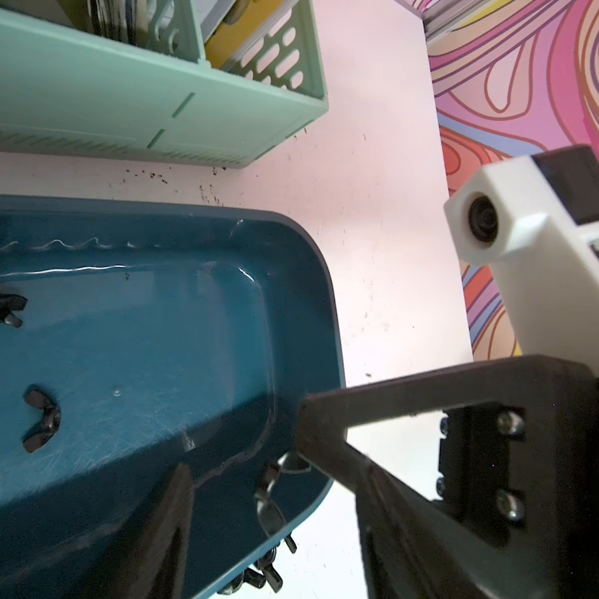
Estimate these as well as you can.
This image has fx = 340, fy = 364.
How far in the gripper's pointing direction does the mint-green file holder near (x=103, y=104) lie beyond the fingertips (meters)? No need to be exact.
0.10 m

How far in the gripper's pointing direction does the single nut near (x=52, y=420) lie beyond the fingertips (meters)? No need to be exact.
0.06 m

Calculate the gripper-frame translation, excluding approach, that aligns the gripper with the mint-green file holder near (x=103, y=104). [meters] No need to be exact.
Left 0.07 m, then up 0.09 m

On which side, left or right, of the fingers is the single nut near (x=52, y=420)?
Left

